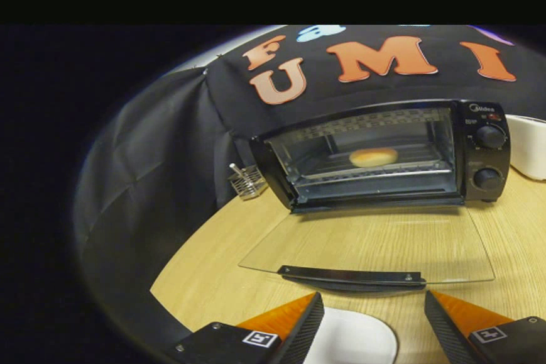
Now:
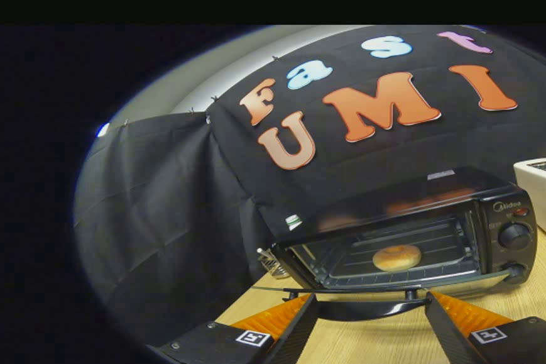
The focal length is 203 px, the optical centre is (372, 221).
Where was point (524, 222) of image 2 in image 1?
[498, 127]
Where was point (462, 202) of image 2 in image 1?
[440, 101]
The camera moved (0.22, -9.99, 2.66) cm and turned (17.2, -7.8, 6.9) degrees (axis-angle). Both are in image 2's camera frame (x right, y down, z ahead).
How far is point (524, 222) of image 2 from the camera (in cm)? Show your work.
Match in image 1: (498, 127)
Lens distortion: too large to triangulate
Estimated depth ≈ 18.0 cm
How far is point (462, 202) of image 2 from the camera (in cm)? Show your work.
Match in image 1: (440, 101)
Lens distortion: too large to triangulate
Estimated depth ≈ 20.7 cm
